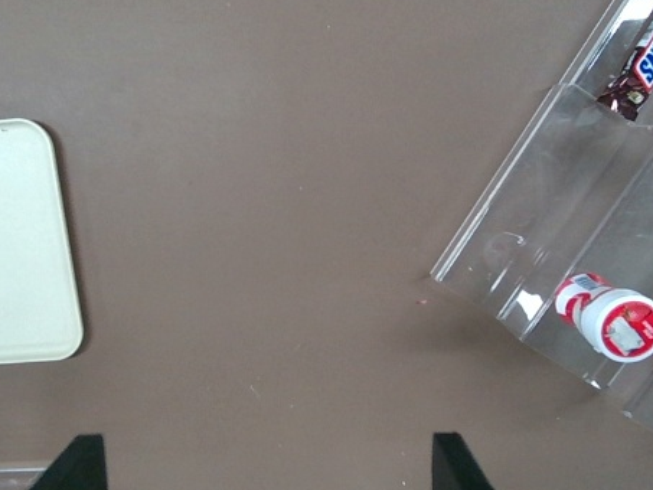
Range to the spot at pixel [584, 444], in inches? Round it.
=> Maybe 25 inches.
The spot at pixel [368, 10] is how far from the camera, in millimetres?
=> Maybe 554 millimetres.
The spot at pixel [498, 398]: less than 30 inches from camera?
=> Yes.
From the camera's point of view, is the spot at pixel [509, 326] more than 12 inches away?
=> Yes.
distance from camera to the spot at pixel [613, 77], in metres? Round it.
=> 0.54 metres from the camera.
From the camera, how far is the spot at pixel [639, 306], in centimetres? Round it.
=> That's 40 centimetres.
